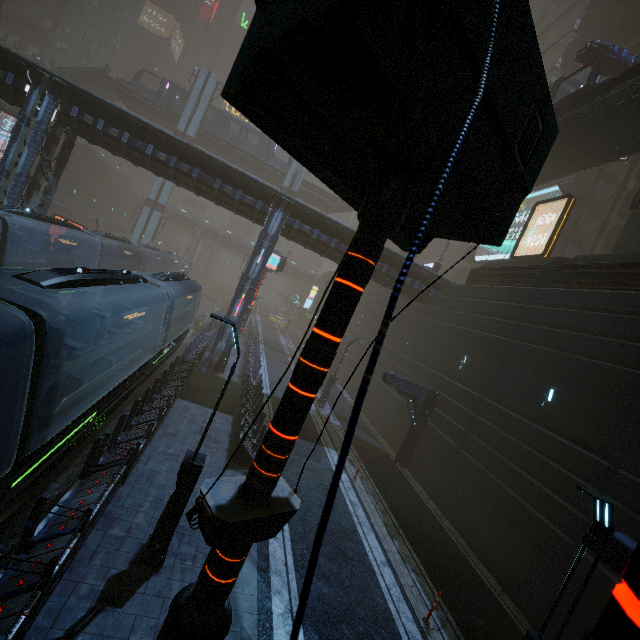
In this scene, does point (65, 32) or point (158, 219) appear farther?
point (65, 32)

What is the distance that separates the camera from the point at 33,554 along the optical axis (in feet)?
19.5

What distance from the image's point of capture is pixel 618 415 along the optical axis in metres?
10.8

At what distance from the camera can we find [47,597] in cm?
561

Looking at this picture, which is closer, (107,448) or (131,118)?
(107,448)

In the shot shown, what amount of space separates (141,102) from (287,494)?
166 feet

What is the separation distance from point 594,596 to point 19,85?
106 ft

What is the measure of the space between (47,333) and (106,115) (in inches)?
710

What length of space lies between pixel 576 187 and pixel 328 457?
33178 mm

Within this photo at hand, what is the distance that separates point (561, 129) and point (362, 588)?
26.8 m

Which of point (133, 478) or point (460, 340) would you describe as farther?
point (460, 340)

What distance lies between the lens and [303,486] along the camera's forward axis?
12.6m

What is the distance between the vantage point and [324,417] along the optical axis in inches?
846

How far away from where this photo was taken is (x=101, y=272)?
8.80 meters

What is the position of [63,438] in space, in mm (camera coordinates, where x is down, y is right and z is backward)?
(2715, -5877, -7332)

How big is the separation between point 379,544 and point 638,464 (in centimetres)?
855

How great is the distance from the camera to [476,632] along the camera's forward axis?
9.26m

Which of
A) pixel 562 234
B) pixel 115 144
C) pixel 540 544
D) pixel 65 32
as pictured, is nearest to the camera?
pixel 540 544

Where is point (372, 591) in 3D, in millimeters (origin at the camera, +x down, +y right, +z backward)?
(7682, 1486, -9055)

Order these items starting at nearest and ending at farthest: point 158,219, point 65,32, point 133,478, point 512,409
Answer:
point 133,478 → point 512,409 → point 158,219 → point 65,32

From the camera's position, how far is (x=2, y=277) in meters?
13.1

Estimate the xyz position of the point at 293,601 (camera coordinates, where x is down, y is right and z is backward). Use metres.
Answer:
(6.79, -0.64, -7.72)

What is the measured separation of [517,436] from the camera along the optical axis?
44.5 feet
